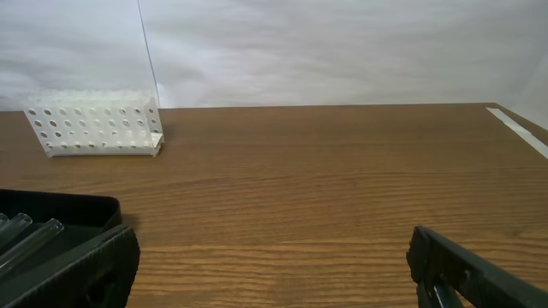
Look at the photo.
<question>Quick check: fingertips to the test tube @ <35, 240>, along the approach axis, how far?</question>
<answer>approx. 5.8 in</answer>
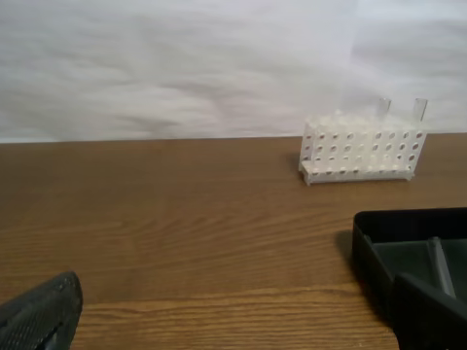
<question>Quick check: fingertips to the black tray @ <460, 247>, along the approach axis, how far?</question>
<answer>approx. 9.4 in</answer>
